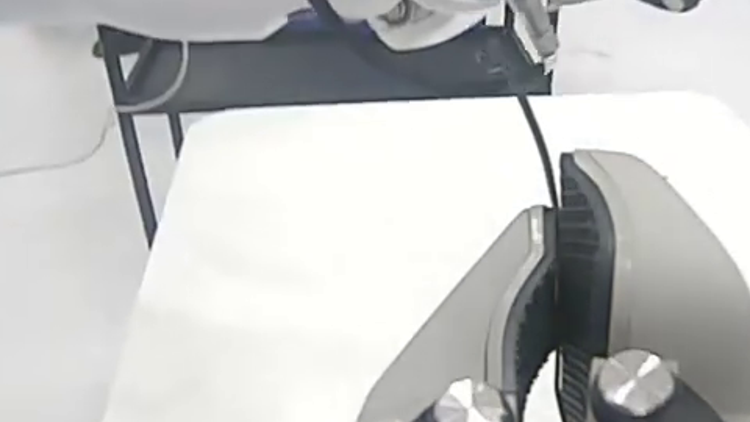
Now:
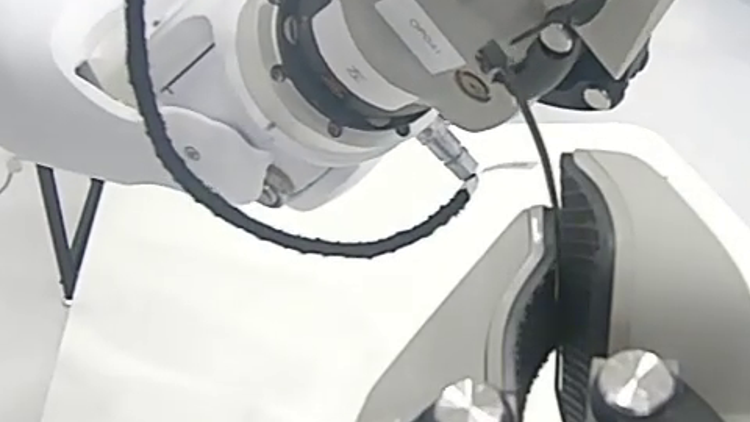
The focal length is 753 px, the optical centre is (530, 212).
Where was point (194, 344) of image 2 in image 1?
[257, 305]
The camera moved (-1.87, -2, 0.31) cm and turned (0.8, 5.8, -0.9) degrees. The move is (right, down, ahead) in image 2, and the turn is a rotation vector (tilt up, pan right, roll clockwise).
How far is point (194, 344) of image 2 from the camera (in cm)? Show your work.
Same point in image 1: (257, 305)
Lens distortion: too large to triangulate
Estimated depth ≈ 51.4 cm
